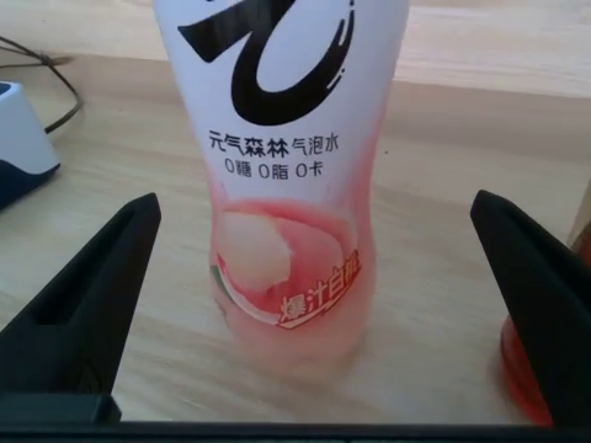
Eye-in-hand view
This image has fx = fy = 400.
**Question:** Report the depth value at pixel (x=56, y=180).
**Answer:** about 333mm

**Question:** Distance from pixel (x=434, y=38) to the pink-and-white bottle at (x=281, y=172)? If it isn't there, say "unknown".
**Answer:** about 333mm

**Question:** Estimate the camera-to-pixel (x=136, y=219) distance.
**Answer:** about 106mm

